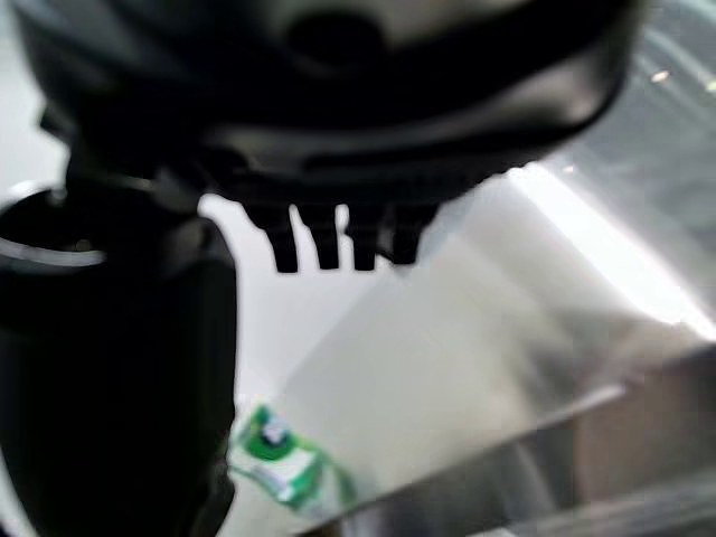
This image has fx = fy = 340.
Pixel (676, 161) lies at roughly 0.160 m from the camera.
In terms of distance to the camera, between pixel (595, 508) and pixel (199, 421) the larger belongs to pixel (595, 508).
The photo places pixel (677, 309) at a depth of 0.119 m.
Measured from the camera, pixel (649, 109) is 0.200 m away.
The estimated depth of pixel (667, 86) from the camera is 0.201 m.
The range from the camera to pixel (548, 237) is 0.208 m.
